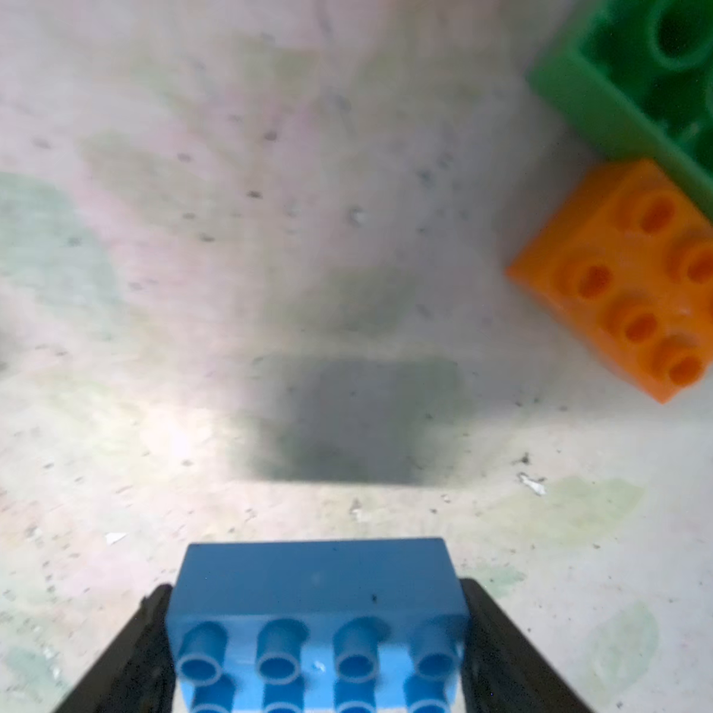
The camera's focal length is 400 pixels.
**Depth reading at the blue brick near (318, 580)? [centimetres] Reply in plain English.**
The camera is 8.5 centimeters from the blue brick near (318, 580).

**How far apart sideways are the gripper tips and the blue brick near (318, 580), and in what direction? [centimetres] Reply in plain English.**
0.2 centimeters right to line up with the blue brick near (318, 580).

